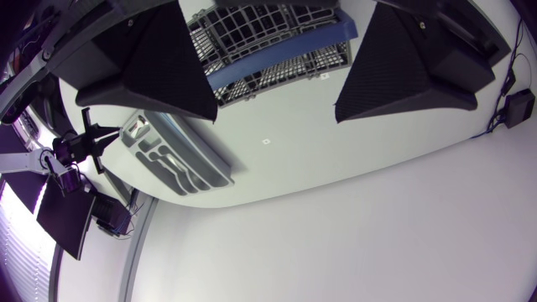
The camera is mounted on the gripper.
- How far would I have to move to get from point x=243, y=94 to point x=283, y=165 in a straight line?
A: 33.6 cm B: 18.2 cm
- A: 33.6 cm
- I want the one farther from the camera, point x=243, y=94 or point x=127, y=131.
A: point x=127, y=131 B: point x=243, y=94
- A: point x=127, y=131
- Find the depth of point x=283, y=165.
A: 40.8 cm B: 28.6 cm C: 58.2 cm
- C: 58.2 cm
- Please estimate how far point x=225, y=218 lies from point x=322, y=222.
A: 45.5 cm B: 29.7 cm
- A: 45.5 cm
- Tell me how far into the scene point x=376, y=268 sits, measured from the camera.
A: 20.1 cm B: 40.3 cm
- B: 40.3 cm
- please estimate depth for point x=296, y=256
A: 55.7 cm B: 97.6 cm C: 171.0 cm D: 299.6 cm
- A: 55.7 cm
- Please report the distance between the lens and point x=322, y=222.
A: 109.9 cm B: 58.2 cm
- B: 58.2 cm
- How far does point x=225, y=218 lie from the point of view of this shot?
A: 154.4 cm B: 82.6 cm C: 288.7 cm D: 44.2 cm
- B: 82.6 cm
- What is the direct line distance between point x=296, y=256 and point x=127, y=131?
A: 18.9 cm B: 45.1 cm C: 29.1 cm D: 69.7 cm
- D: 69.7 cm
